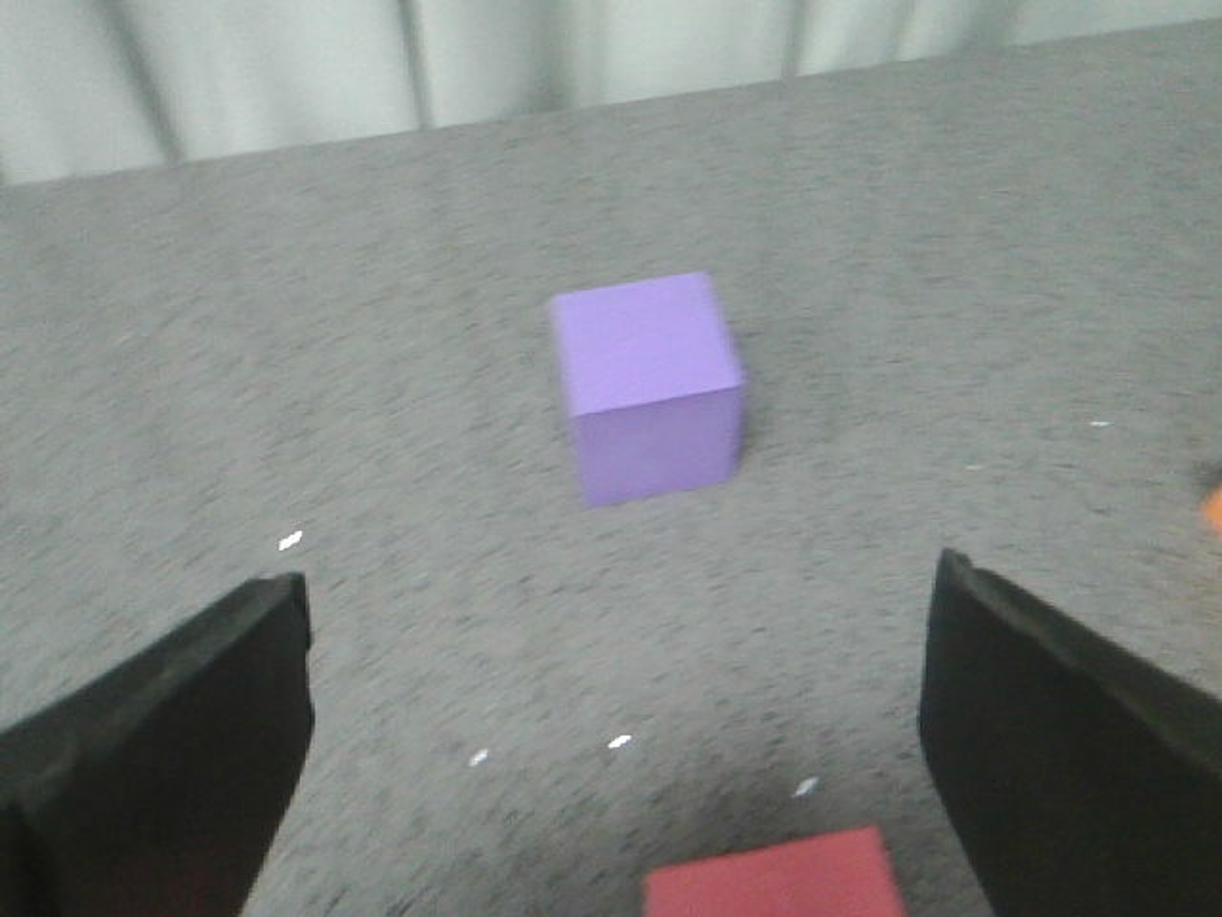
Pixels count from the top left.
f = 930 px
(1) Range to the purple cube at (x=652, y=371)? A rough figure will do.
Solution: 0.34 metres
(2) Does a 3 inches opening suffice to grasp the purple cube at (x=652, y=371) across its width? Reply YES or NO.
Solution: YES
